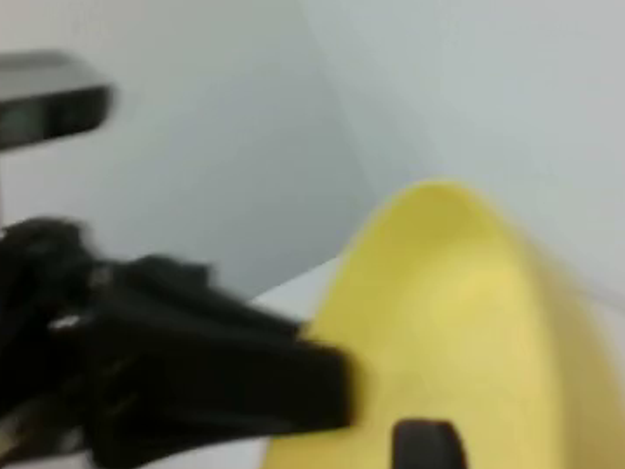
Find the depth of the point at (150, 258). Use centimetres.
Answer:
30.4 centimetres
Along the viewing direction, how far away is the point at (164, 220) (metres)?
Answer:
1.194 metres
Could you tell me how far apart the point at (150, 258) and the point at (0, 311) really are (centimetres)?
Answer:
4.6 centimetres
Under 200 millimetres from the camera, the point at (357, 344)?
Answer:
No
